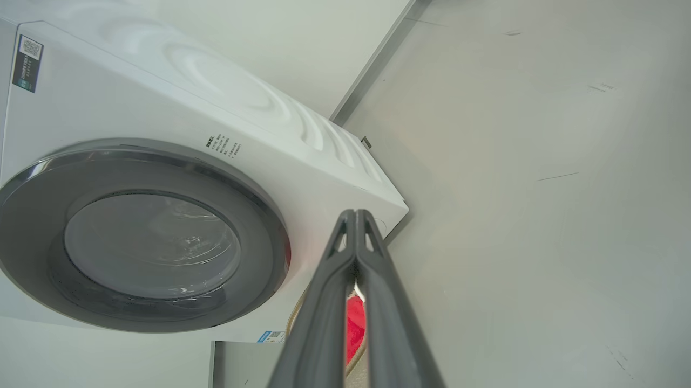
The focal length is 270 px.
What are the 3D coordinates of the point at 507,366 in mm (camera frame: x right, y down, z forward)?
(246, 233, 383)

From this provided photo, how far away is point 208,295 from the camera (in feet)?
2.01

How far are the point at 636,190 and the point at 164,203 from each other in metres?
0.74

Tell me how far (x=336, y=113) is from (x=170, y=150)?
0.74 m

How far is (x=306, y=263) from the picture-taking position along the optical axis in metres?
0.59

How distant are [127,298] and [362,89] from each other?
0.96 metres

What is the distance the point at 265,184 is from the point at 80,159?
9.77 inches

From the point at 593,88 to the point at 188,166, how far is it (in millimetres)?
694

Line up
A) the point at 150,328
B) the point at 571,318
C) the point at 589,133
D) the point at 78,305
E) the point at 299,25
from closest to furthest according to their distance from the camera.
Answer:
the point at 571,318, the point at 589,133, the point at 78,305, the point at 150,328, the point at 299,25

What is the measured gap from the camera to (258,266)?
21.39 inches

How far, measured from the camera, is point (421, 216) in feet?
2.17

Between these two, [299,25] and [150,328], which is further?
[299,25]

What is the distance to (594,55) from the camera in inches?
18.35

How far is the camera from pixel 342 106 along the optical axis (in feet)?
3.39

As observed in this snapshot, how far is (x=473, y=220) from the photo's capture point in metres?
0.54

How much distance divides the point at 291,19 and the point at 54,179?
0.78 meters

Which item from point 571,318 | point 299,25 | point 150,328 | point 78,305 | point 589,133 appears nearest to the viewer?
point 571,318

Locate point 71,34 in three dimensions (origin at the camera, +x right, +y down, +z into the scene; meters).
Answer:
(-0.358, -0.234, 0.322)

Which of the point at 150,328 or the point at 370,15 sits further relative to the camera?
the point at 370,15

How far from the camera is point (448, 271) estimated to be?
536 mm

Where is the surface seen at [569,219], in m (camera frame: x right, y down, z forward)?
(0.353, 0.011, 0.400)

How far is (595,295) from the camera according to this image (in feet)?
1.10

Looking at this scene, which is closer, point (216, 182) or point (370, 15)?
point (216, 182)
